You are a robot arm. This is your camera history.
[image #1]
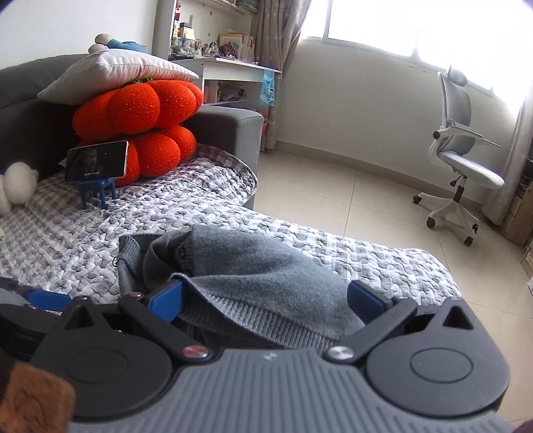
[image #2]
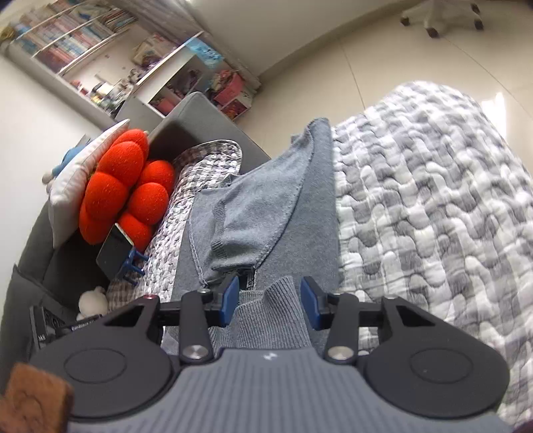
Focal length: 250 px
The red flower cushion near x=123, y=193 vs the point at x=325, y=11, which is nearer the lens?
The red flower cushion near x=123, y=193

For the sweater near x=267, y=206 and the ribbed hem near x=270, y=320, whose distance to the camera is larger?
The sweater

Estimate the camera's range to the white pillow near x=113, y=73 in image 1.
1.3 feet

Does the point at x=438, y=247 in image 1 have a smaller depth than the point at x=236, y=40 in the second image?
Yes

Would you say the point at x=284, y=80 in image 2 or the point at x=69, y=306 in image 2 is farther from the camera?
The point at x=284, y=80 in image 2

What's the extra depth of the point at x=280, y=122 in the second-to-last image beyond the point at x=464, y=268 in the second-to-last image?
3.7 feet

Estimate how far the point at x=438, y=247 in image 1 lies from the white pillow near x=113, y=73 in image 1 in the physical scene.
5.3 feet

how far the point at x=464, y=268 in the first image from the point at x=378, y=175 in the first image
3.9 feet

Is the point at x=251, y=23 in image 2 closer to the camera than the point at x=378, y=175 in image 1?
Yes

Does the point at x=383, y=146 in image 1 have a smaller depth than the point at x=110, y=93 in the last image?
No

